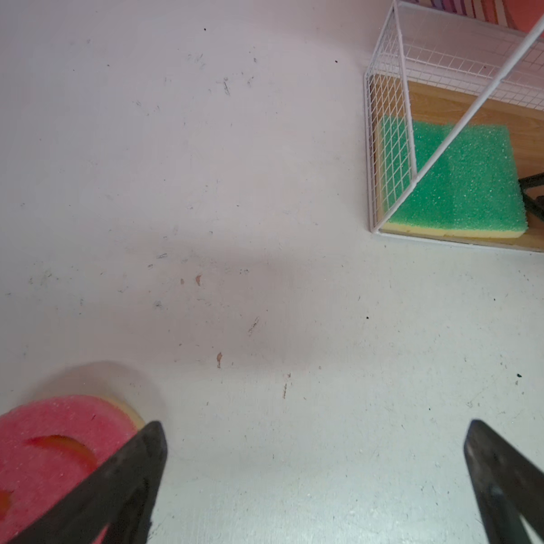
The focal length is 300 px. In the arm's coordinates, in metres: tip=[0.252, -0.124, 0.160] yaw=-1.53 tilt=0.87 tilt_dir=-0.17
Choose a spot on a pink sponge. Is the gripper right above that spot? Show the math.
Pink sponge: pixel (17, 461)
Spot straight below the gripper: (266, 414)
Error right in the image: about -0.137 m
Error up in the image: about -0.018 m
Image right, in the arm's axes = (cos(yaw), sin(yaw)) = (cos(-1.53), sin(-1.53)) = (0.041, -0.999)
Image up, in the arm's axes = (-sin(yaw), cos(yaw)) = (0.999, 0.041)
Move = error right * image right + error up * image up = -0.137 * (0.041, -0.999) + (-0.018) * (0.999, 0.041) = (-0.024, 0.136) m
Target = tip + move = (0.252, -0.124) + (-0.024, 0.136) = (0.228, 0.012) m
Distance to move = sqrt((-0.024)^2 + 0.136^2) = 0.138 m
Lined up (within 0.02 m)? 0.138 >= 0.02, so no
